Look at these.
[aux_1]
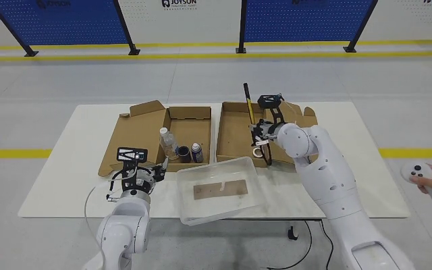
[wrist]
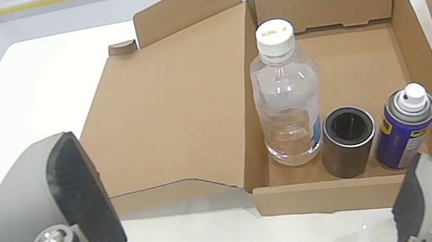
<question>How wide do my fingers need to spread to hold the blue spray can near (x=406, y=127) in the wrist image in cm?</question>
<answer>The blue spray can near (x=406, y=127) in the wrist image: about 4.3 centimetres.</answer>
